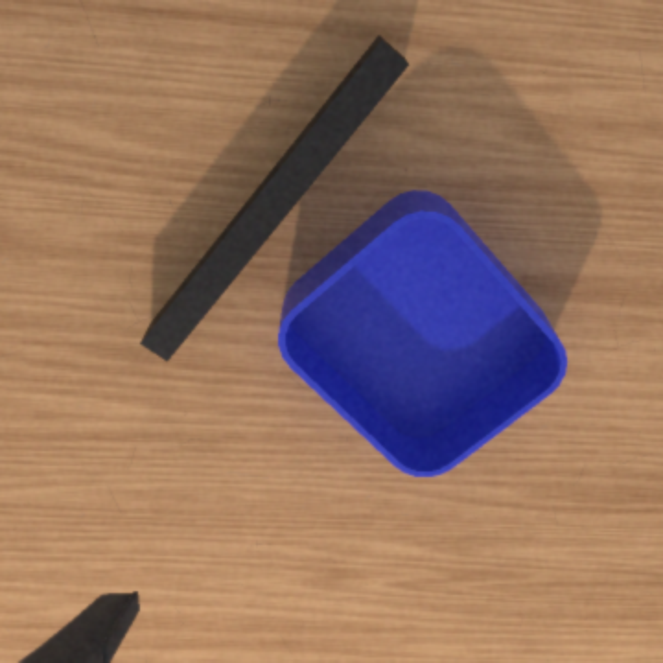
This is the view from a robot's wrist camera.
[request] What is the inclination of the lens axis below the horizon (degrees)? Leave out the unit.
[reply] 66
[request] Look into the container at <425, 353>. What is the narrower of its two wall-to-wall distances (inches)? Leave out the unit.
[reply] 3.0
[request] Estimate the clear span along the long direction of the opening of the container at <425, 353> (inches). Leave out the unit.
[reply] 3.4
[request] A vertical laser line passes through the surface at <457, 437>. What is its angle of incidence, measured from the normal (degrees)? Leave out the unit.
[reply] 90
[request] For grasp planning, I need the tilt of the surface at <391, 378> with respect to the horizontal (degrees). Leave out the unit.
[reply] 0
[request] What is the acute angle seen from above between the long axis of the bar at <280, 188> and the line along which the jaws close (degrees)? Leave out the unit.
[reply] 48
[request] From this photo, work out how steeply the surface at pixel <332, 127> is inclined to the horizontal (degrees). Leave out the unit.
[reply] 0
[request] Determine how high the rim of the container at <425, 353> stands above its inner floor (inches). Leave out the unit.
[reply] 1.0
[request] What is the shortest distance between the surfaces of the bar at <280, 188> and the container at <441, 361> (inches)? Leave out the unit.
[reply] 0.8
